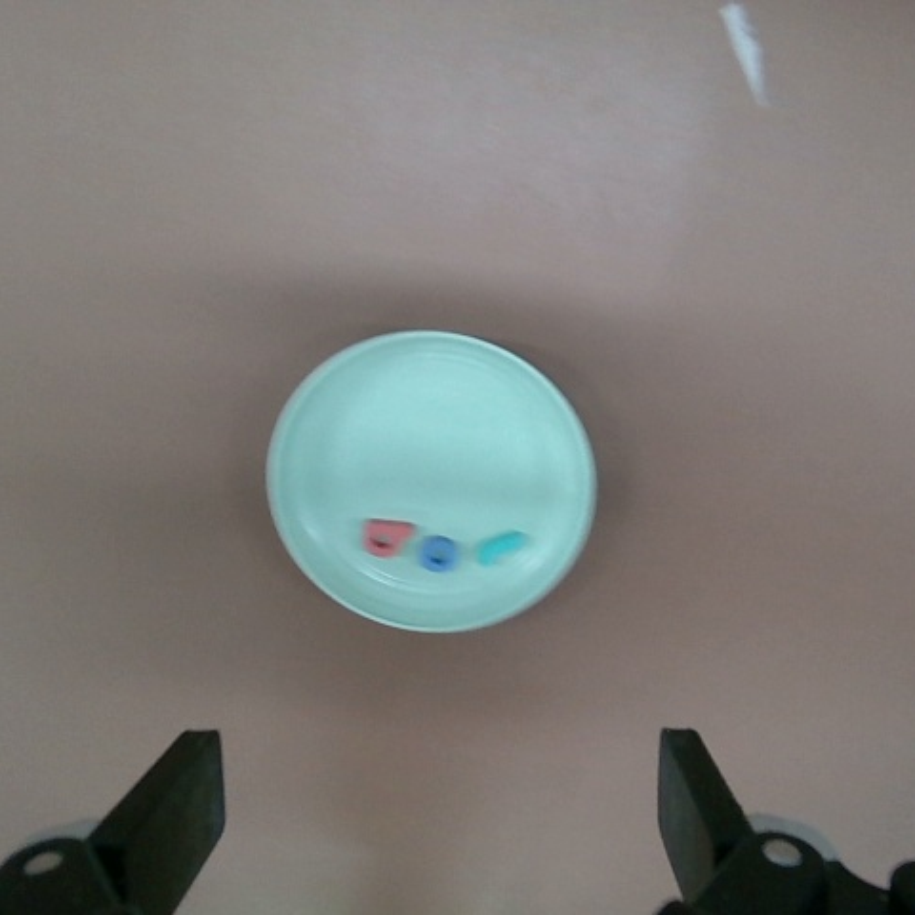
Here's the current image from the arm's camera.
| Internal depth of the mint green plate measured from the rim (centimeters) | 2 |
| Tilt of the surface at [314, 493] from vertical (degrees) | 68 |
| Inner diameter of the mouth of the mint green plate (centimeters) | 19 |
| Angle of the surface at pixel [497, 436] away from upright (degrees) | 87 |
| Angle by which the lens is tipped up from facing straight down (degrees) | 19 |
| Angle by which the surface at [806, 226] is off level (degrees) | 0 |
